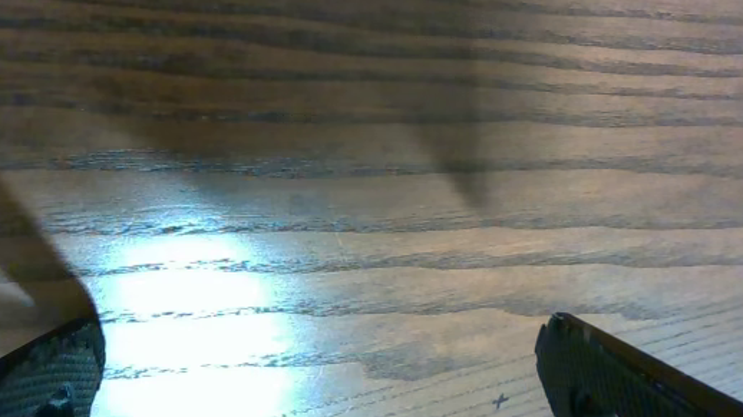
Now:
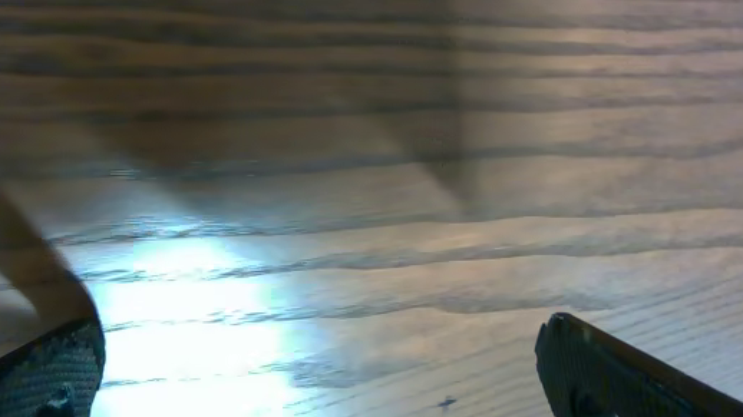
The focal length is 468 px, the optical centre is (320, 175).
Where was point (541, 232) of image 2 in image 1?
[602, 242]
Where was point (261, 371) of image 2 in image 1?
[340, 361]
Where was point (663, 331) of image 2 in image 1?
[702, 344]
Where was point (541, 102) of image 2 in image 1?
[615, 118]
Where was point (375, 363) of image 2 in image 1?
[440, 359]
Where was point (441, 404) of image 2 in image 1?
[494, 402]
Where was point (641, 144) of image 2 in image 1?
[702, 162]
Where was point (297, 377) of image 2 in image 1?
[370, 368]
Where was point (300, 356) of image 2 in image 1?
[375, 348]
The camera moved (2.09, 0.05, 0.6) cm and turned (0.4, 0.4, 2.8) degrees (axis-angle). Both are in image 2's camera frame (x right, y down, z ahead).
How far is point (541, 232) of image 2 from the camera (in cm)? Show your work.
Same point in image 1: (602, 242)
Lens distortion: small
Corrected for the turn = (602, 242) rotated by (-0.4, -0.4, -2.8) degrees = (601, 231)
Disparity in x = 601 - 541 = 60 px
Pixels from centre = 601 - 320 = 281 px
Depth = (focal length × move right - pixels from centre × move ahead) / disparity = (468 × 2.09 - 281 × 0.6) / 60 = (978.12 - 168.6) / 60 = 809.52 / 60 = 13.5 cm
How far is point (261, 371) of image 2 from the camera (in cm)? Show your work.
Same point in image 1: (340, 361)
Lens distortion: small
Corrected for the turn = (340, 361) rotated by (-0.4, -0.4, -2.8) degrees = (346, 364)
Disparity in x = 346 - 261 = 85 px
Pixels from centre = 346 - 320 = 26 px
Depth = (focal length × move right - pixels from centre × move ahead) / disparity = (468 × 2.09 - 26 × 0.6) / 85 = (978.12 - 15.6) / 85 = 962.52 / 85 = 11.3 cm
